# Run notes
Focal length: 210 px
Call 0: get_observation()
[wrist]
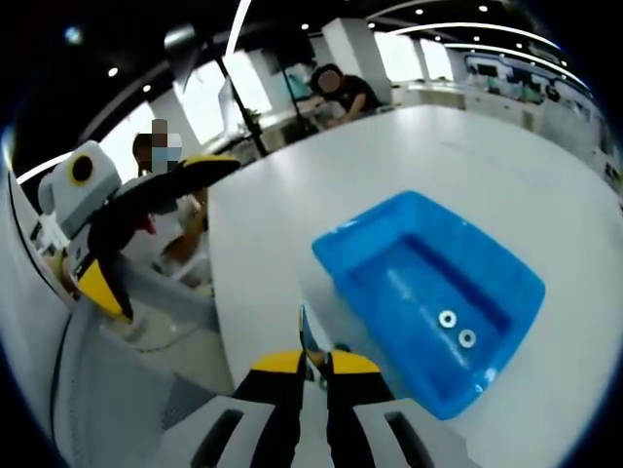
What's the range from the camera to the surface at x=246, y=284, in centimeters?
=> 24.7
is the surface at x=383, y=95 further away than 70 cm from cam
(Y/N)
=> Y
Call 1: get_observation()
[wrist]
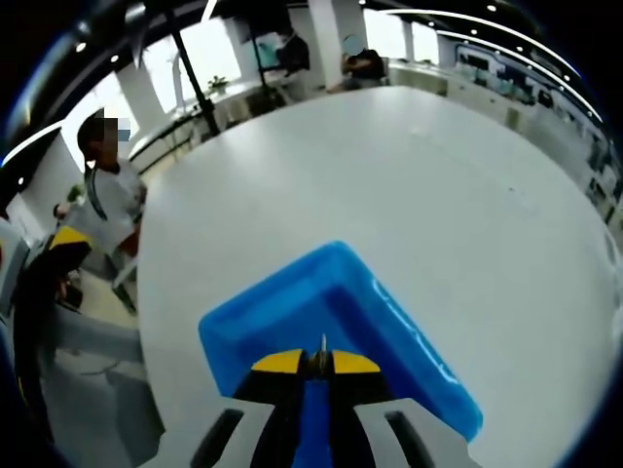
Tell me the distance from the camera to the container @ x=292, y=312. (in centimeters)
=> 17.0
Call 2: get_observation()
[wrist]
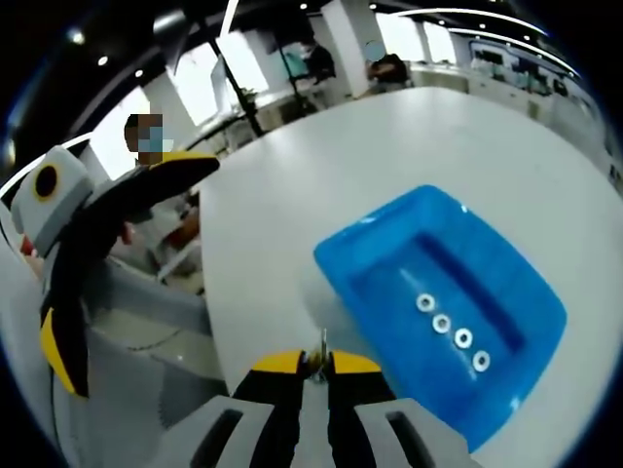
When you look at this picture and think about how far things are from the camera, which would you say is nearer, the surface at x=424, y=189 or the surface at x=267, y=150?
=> surface at x=424, y=189
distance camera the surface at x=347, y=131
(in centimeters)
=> 41.9
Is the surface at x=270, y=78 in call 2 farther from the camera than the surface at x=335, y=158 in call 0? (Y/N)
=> Y
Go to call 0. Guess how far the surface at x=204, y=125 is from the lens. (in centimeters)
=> 295.8
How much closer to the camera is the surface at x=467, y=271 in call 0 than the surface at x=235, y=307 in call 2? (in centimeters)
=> 5.1
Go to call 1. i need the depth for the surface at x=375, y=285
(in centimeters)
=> 12.1
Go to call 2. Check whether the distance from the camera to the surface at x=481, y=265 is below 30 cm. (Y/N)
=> Y
